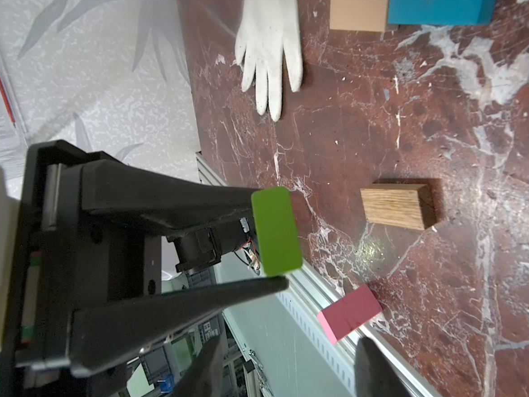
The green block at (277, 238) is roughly 1.5 cm across.
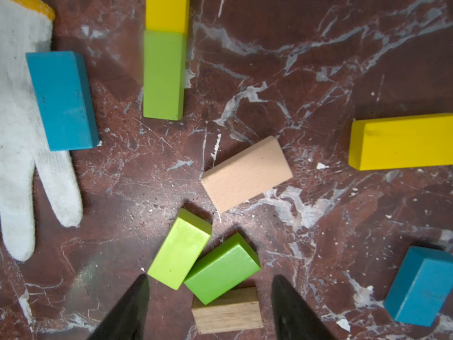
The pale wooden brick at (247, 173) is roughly 3.2 cm across.
